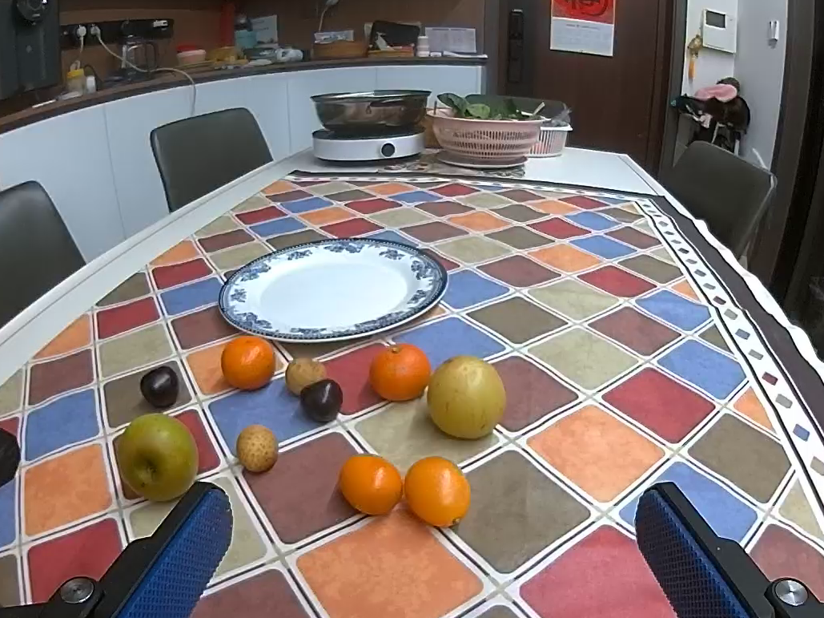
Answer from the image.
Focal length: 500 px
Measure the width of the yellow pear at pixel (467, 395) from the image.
Approximately 48 millimeters

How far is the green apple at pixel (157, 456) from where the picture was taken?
Approximately 228 millimeters

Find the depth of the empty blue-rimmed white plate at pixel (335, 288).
Approximately 472 millimeters

